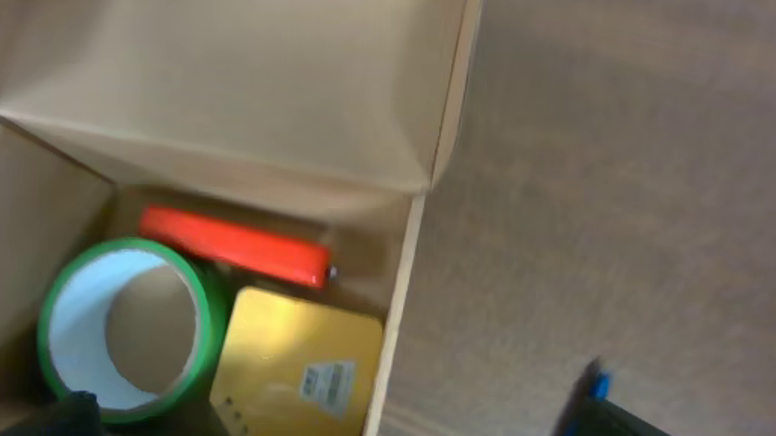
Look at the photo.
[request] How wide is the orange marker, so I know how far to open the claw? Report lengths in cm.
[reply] 2.1 centimetres
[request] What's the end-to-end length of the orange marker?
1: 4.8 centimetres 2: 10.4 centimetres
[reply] 2
